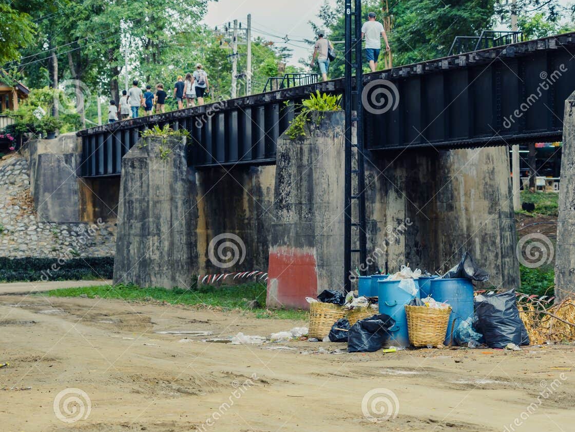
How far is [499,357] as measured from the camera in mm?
15307

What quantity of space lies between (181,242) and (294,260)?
10.1 meters

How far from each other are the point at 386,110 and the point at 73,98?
5741 cm

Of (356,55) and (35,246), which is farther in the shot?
(35,246)

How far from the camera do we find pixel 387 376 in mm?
13680

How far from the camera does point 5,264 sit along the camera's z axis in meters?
42.6

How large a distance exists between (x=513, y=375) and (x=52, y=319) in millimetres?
15840

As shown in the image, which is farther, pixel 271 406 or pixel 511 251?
pixel 511 251

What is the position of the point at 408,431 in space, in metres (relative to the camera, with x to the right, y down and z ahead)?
(1.26, 2.23, 9.42)

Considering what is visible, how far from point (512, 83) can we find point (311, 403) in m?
13.6

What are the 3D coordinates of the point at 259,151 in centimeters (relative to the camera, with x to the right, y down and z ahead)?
(-97, -224, 3136)

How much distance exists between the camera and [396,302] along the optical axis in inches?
651

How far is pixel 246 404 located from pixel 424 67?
15.5 meters

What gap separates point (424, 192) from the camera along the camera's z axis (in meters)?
28.1

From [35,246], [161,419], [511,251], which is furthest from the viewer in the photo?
[35,246]

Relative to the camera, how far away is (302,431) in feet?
30.7

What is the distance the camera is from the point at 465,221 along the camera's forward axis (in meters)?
28.3

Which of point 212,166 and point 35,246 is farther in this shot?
point 35,246

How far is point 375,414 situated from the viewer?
10299 mm

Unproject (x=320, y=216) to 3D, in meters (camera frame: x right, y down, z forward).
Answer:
(0.94, 0.02, 26.06)

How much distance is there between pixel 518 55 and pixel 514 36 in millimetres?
6842

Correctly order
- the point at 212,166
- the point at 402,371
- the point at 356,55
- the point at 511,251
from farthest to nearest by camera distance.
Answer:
1. the point at 212,166
2. the point at 511,251
3. the point at 356,55
4. the point at 402,371

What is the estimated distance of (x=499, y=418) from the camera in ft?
32.8
